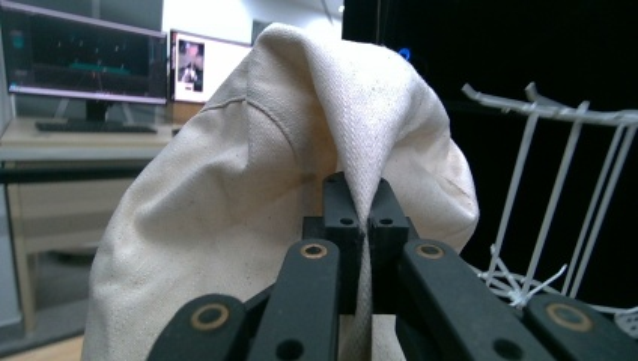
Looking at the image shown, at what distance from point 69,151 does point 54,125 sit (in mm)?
316

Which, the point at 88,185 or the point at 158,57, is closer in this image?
the point at 88,185

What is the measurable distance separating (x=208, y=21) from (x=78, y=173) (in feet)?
8.824

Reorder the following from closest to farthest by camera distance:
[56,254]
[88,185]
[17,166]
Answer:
[17,166] < [88,185] < [56,254]

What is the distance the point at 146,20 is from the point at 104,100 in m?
0.476

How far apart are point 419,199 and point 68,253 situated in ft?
6.898

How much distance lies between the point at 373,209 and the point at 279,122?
0.050 m

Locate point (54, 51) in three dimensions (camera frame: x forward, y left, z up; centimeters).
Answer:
(128.2, 104.2, 50.8)

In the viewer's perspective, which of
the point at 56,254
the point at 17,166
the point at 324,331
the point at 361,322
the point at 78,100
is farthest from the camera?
the point at 56,254

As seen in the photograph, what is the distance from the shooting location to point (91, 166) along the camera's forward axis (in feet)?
3.838

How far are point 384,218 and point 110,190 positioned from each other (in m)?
1.429

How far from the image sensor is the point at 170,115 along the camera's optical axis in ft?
5.318

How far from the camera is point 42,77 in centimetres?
127.9

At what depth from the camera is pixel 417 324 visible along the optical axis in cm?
7.1

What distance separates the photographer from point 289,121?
4.69 inches

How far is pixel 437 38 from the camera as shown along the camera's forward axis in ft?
3.023

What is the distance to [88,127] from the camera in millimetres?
1362

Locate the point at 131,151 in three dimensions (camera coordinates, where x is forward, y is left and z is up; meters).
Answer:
(1.170, 0.671, 0.104)

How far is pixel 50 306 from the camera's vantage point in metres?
1.355

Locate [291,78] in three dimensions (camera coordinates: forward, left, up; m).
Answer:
(0.121, 0.010, 0.038)

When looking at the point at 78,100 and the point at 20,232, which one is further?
the point at 78,100

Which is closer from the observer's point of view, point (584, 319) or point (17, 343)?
point (584, 319)

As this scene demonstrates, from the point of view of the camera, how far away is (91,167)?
1171mm
